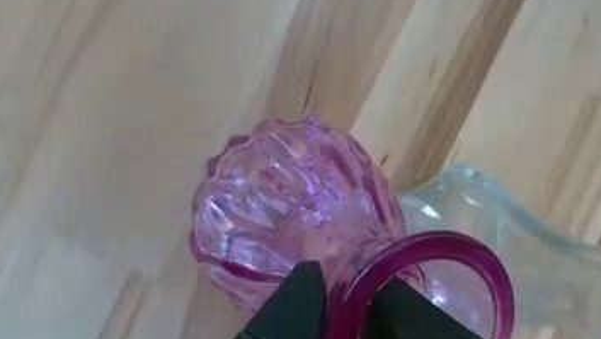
**What's the distance to the pink vase located at (x=297, y=215) from the camera position?**
The camera is 12.9 centimetres from the pink vase located at (x=297, y=215).

**please estimate depth for the surface at (x=29, y=217)**
The surface at (x=29, y=217) sits about 21.6 centimetres away.

**Now find how far the surface at (x=96, y=0) is from the surface at (x=29, y=217).**
roughly 8.9 centimetres

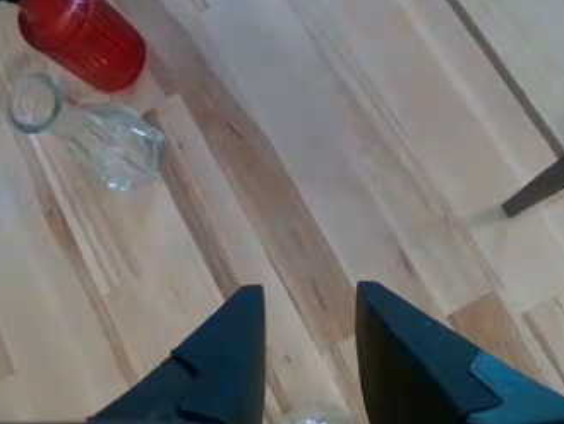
**What's the distance to the surface at (x=246, y=345) from the camera position?**
The camera is 7.7 centimetres from the surface at (x=246, y=345).

**please estimate depth for the surface at (x=323, y=215)**
The surface at (x=323, y=215) sits about 41.2 centimetres away.

**Now find how far the surface at (x=468, y=222) is from the surface at (x=559, y=363).**
roughly 10.8 centimetres

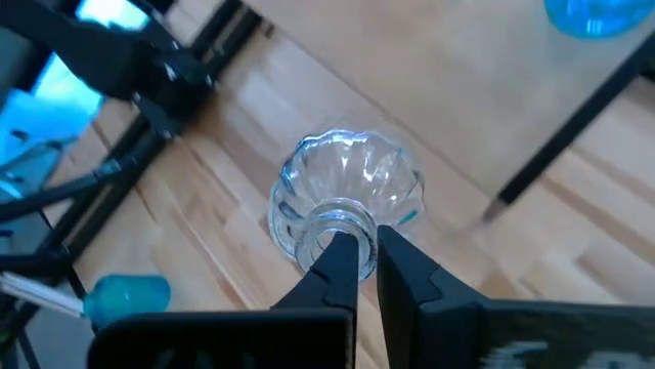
**What's the distance to the surface at (x=170, y=25) from the camera position?**
The camera is 58.3 centimetres from the surface at (x=170, y=25).

**please estimate depth for the surface at (x=640, y=103)**
The surface at (x=640, y=103) sits about 32.7 centimetres away.

**Now find how far the surface at (x=170, y=25) is from the surface at (x=400, y=38).**
roughly 49.1 centimetres

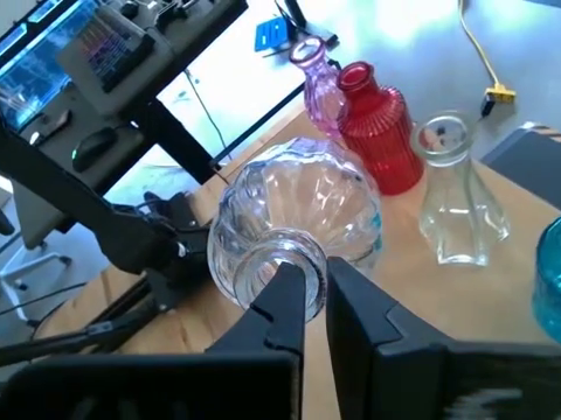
**What's the distance to the surface at (x=420, y=285) from the camera position?**
The camera is 31.2 centimetres from the surface at (x=420, y=285).

**please estimate depth for the surface at (x=261, y=261)**
The surface at (x=261, y=261) sits about 12.0 centimetres away.

**Now find how far the surface at (x=420, y=285) is from the surface at (x=261, y=261).**
roughly 23.1 centimetres

